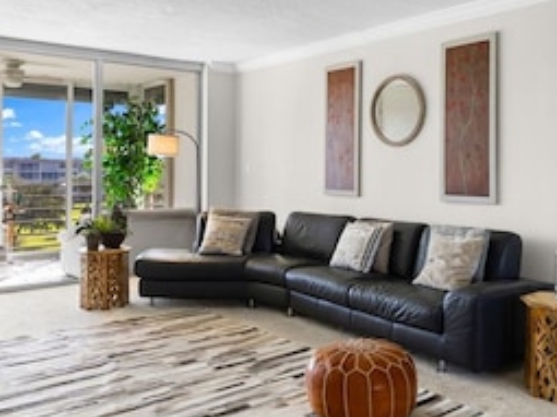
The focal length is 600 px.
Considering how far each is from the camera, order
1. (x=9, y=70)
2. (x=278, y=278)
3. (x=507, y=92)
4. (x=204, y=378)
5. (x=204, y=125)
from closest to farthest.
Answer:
(x=204, y=378) → (x=507, y=92) → (x=278, y=278) → (x=9, y=70) → (x=204, y=125)

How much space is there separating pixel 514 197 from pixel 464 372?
1.38 meters

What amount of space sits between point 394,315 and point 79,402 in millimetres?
1960

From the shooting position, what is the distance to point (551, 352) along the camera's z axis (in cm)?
324

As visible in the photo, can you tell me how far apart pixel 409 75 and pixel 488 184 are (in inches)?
48.4

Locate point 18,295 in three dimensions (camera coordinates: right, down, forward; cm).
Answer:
(-245, 81, 594)

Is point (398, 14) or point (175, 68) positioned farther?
point (175, 68)

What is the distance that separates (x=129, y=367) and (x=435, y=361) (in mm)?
1918

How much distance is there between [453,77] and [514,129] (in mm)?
687

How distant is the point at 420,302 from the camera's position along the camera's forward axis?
3823 millimetres

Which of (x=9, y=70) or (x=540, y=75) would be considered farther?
(x=9, y=70)

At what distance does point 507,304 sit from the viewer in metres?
3.63

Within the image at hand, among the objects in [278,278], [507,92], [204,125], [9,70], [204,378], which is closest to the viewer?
[204,378]

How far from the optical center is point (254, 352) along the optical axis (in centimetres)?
408

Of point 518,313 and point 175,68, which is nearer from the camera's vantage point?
point 518,313

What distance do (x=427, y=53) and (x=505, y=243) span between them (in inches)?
70.1

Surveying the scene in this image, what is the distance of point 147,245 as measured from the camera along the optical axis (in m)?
6.84

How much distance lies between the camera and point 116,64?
6.70 metres

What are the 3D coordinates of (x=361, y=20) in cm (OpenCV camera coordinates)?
(73, -163, 507)

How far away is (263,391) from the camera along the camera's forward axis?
11.1ft

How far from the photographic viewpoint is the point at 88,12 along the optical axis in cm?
495

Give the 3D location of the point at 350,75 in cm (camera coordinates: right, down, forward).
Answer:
(70, -128, 565)

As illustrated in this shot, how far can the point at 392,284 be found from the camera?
4.27m
